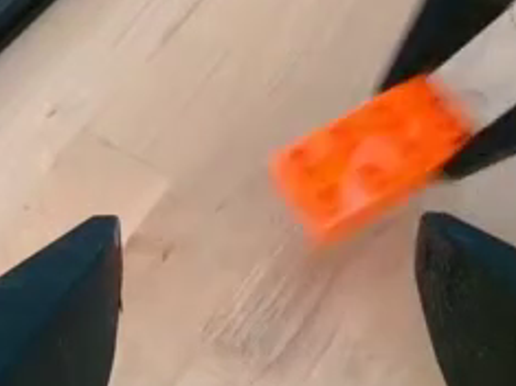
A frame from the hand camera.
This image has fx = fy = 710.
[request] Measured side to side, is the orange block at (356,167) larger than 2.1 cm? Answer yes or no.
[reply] Yes
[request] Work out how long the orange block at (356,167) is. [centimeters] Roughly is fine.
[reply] Around 6 cm
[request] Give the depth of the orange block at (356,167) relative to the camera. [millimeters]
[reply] Around 234 mm
